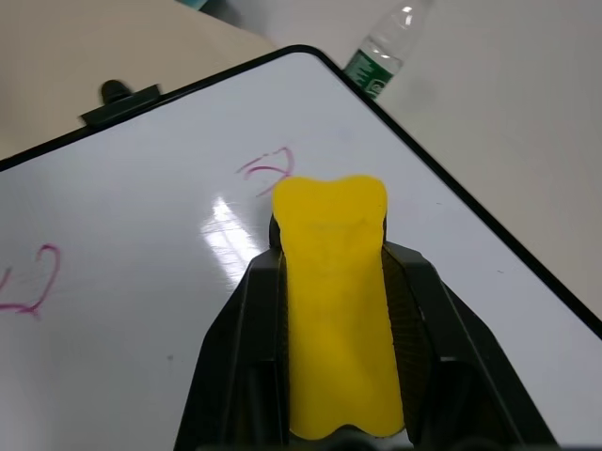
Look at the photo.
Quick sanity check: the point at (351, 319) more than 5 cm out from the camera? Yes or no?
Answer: Yes
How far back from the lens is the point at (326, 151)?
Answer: 14.1 cm
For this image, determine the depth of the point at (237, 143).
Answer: 14.3 cm
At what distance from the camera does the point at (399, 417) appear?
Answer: 7.9 cm
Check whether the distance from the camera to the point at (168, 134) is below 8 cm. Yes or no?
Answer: No
